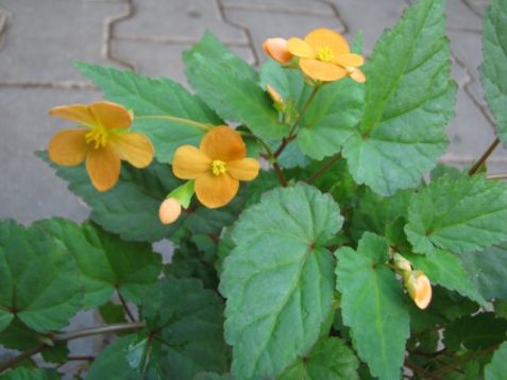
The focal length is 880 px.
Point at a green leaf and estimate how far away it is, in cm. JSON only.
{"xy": [154, 105], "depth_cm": 45.4}
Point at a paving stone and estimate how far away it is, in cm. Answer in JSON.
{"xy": [163, 57], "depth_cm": 101.6}
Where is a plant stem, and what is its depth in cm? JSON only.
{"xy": [179, 121], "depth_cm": 44.1}
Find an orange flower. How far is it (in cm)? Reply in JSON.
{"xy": [99, 141], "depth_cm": 40.6}
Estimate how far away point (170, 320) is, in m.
0.477
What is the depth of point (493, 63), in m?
0.441
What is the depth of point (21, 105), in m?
0.900
